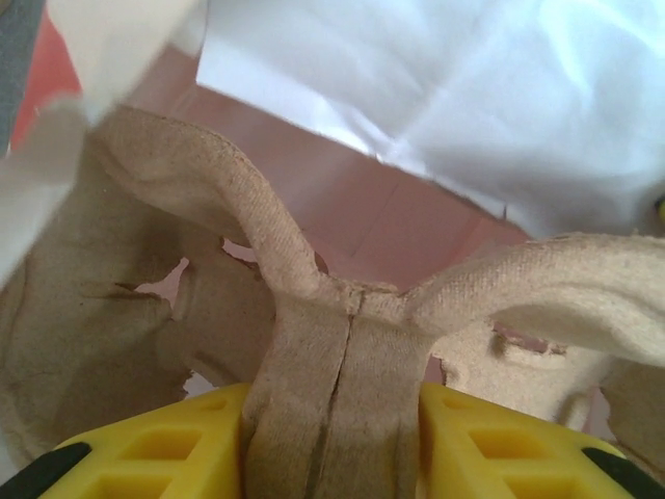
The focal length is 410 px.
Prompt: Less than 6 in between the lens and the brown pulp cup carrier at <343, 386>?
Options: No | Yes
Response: Yes

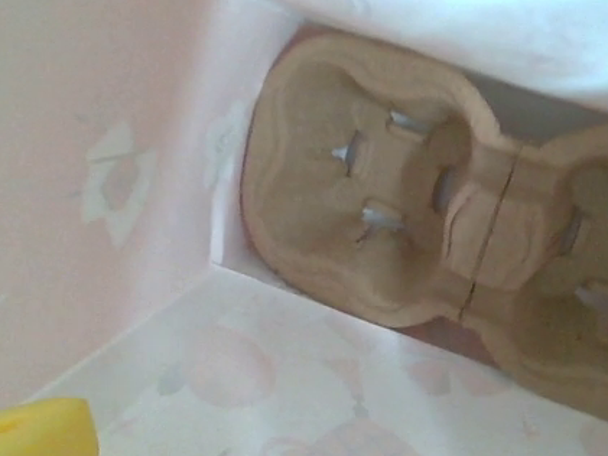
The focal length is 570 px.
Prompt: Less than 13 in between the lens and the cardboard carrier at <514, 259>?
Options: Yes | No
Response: Yes

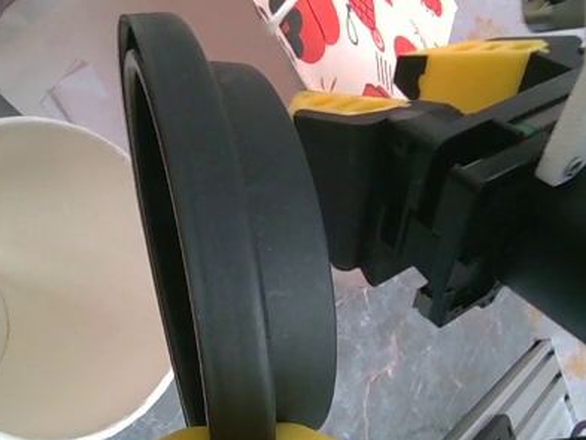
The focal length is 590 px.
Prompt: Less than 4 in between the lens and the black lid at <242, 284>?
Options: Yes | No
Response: Yes

